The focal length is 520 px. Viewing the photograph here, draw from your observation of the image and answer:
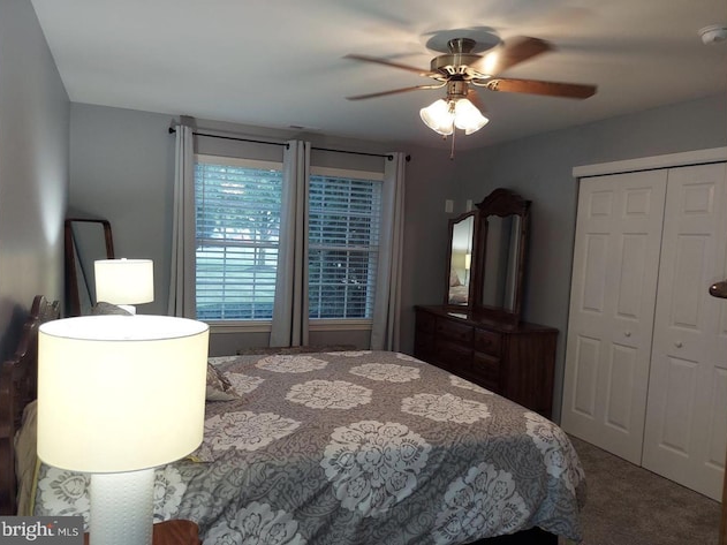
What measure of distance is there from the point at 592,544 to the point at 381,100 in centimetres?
277

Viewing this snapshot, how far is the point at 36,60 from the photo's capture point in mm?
2248

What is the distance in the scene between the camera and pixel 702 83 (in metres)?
2.79

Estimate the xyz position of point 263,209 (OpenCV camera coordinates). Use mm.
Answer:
(-873, -552, 4505)

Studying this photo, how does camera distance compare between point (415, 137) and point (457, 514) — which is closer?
point (457, 514)

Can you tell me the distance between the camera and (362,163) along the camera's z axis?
4777 mm

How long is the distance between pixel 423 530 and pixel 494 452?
1.34 feet

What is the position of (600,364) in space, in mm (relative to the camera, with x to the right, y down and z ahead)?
(1698, 659, 3699)

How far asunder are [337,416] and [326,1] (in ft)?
5.50

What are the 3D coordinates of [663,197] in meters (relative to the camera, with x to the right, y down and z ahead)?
(1.90, -0.48, 3.28)

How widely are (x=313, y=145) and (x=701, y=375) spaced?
11.0 ft

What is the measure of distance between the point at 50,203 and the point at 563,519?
2882mm

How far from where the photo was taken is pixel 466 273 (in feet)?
15.7

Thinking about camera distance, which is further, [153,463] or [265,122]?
[265,122]

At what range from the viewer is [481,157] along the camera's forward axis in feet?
16.1

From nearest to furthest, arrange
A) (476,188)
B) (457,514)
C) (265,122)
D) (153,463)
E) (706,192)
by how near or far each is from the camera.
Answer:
(153,463) < (457,514) < (706,192) < (265,122) < (476,188)

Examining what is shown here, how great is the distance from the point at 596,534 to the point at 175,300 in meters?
3.25

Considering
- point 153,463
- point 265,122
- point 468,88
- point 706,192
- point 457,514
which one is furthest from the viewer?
point 265,122

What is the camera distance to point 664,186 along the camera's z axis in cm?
328

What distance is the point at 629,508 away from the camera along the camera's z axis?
282cm

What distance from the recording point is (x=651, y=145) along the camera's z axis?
3340mm

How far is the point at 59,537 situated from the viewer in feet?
4.22

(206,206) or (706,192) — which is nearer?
(706,192)
